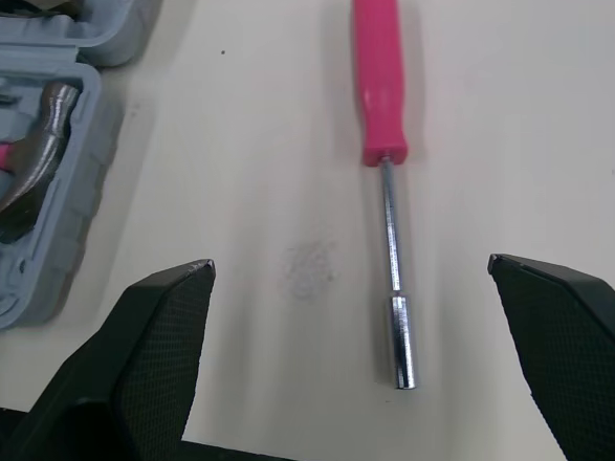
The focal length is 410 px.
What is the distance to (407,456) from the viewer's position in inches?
5.94

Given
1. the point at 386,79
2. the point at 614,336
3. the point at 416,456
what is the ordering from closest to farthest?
the point at 614,336
the point at 416,456
the point at 386,79

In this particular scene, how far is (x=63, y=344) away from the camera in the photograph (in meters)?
0.18

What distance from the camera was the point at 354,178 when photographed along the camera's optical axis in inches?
7.23

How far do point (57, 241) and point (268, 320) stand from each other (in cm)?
9.6

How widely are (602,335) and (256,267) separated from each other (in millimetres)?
135

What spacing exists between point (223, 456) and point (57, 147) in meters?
0.15

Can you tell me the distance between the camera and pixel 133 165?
201mm

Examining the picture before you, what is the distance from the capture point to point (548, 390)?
0.254 ft

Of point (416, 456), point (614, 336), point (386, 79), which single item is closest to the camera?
point (614, 336)

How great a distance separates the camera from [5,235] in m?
0.19

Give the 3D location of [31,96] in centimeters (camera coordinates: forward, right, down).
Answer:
(20.2, -13.6, -6.6)

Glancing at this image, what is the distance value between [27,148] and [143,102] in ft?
0.19

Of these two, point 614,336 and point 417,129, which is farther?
point 417,129

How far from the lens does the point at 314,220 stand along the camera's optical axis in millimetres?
181

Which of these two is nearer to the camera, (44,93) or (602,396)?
(602,396)

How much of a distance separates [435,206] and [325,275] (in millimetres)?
55

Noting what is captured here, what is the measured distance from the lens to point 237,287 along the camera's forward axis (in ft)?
0.58

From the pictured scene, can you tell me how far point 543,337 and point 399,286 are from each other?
0.09 m

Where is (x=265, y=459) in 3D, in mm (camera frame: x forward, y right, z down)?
(158, -16, 89)

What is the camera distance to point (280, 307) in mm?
173

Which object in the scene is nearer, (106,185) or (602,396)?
(602,396)

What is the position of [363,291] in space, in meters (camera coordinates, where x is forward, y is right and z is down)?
(0.169, 0.023, 0.025)
